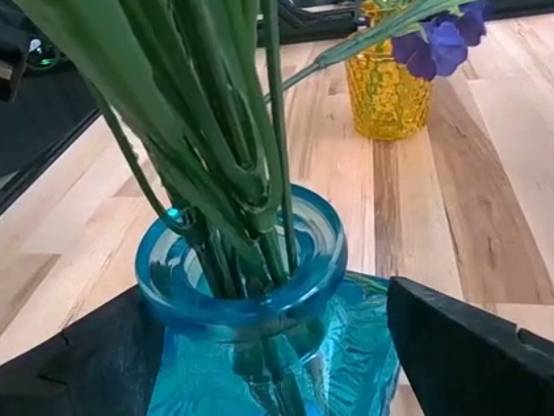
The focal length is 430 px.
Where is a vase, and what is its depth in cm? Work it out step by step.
Position in the image: (387, 93)
Edges: (349, 95), (431, 84)
Size in pixels = √((431 - 349)² + (95 - 84)²) = 83 px
True size ≈ 6.3 cm
Distance from the camera = focal length × true size / size in pixels = 430 × 6.3 / 83 = 32.6 cm
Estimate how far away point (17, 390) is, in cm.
5.5
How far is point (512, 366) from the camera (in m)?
0.064
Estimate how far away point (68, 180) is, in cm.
39.9
